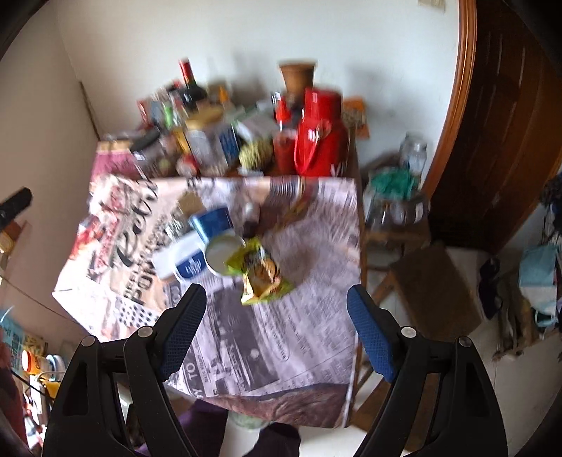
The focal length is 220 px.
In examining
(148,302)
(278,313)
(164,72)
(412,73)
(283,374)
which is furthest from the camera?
(164,72)

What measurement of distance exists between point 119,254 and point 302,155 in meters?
0.463

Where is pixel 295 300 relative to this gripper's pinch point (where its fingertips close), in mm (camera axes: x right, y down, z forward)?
(30, 64, 180)

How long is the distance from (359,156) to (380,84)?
0.297 m

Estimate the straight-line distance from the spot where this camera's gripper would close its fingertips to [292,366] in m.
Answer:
0.188

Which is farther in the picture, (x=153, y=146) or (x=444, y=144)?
(x=444, y=144)

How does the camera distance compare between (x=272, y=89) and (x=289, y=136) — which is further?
(x=272, y=89)

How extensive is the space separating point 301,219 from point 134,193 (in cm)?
46.0

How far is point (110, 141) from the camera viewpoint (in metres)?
0.545

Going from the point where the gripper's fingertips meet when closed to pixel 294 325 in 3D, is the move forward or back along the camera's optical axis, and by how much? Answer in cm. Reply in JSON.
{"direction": "forward", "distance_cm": 15.7}

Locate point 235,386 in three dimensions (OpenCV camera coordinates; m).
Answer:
(-0.054, 0.211, 0.240)

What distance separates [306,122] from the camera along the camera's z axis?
35.3cm

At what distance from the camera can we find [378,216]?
652 millimetres

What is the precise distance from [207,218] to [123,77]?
833mm

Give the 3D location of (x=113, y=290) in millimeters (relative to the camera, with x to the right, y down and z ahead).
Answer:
(-342, 123, 355)

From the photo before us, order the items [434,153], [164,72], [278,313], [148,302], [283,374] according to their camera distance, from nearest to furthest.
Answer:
[283,374], [278,313], [148,302], [164,72], [434,153]

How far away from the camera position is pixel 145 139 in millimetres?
436

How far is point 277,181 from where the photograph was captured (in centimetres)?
46.2

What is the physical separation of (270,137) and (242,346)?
46.6 cm

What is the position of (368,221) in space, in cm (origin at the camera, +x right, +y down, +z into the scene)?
(31.6, -3.6, 68.3)

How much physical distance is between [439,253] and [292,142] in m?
0.607

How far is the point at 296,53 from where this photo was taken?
0.475 meters

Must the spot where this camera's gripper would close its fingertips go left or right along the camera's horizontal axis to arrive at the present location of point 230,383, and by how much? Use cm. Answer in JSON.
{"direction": "left", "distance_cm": 6.3}

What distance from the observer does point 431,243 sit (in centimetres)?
60.6

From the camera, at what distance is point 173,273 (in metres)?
0.354

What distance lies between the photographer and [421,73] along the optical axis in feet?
1.346

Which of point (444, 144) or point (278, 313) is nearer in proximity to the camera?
point (278, 313)
